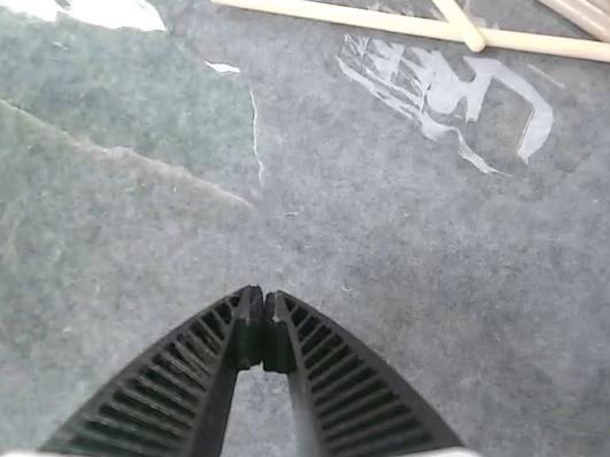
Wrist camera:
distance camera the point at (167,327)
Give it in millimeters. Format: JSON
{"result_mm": 171}
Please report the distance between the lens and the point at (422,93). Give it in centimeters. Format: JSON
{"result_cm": 18}
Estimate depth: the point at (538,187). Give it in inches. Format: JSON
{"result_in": 7}
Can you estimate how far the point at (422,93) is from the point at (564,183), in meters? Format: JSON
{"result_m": 0.05}
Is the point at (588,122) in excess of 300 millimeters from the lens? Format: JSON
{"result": false}
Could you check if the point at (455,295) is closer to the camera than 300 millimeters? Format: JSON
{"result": true}
